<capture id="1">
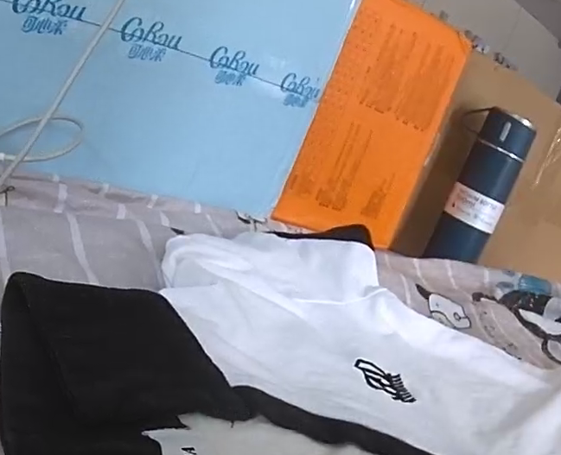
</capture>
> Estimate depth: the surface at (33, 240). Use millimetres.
345 millimetres
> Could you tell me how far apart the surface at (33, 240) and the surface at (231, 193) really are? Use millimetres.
271 millimetres
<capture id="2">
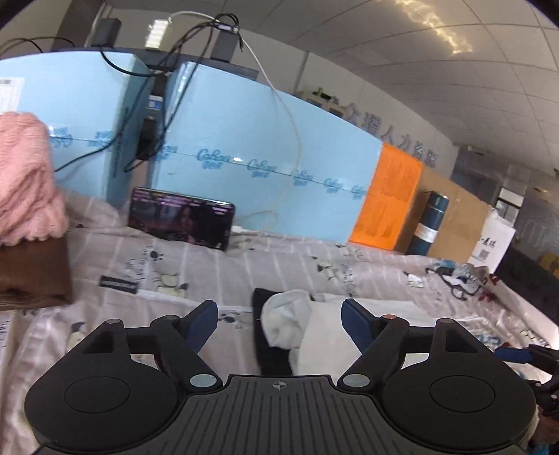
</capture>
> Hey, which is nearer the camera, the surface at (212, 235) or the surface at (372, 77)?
the surface at (212, 235)
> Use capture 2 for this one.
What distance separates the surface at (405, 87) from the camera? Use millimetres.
3504 millimetres
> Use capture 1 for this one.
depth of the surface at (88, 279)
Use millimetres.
330 millimetres
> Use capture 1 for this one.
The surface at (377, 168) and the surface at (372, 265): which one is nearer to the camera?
the surface at (372, 265)
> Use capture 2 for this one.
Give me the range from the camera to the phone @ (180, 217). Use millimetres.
366 millimetres
